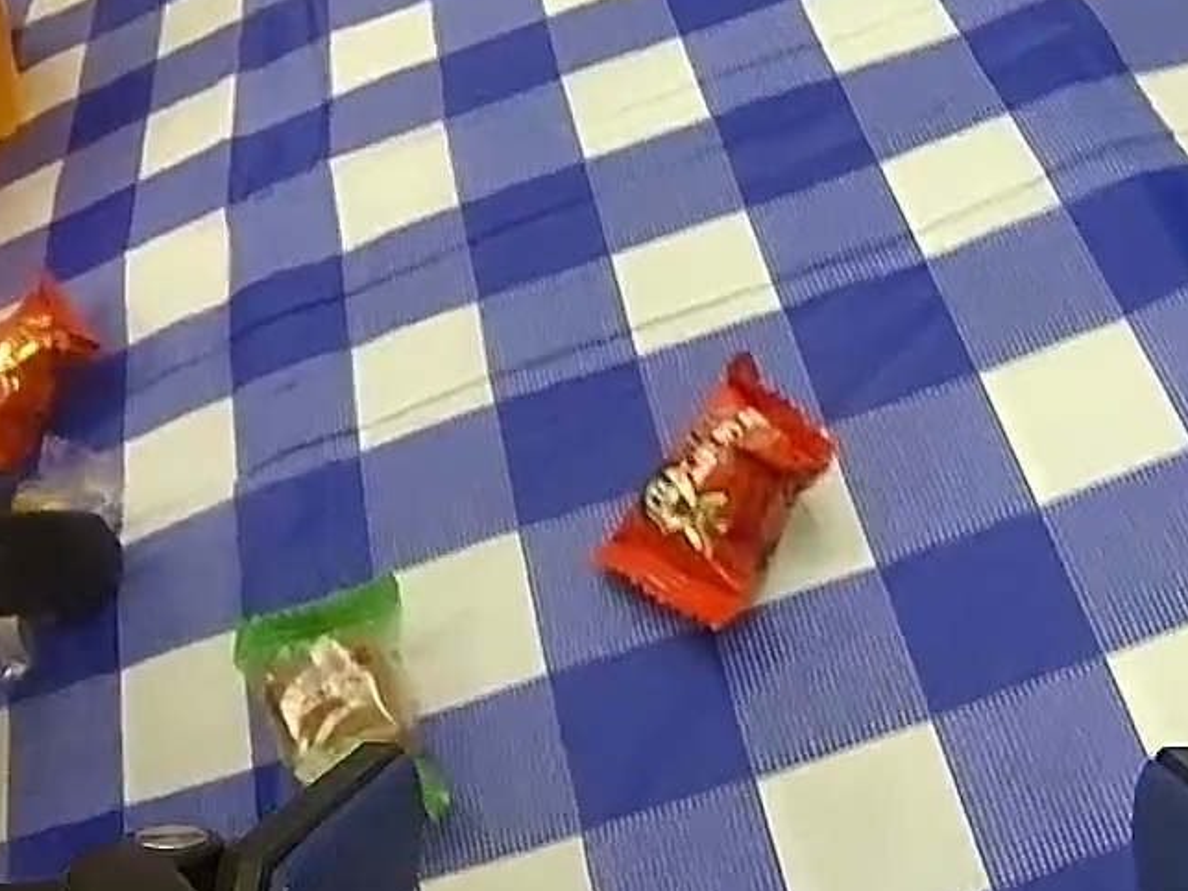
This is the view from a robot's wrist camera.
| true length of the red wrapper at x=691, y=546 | 37mm |
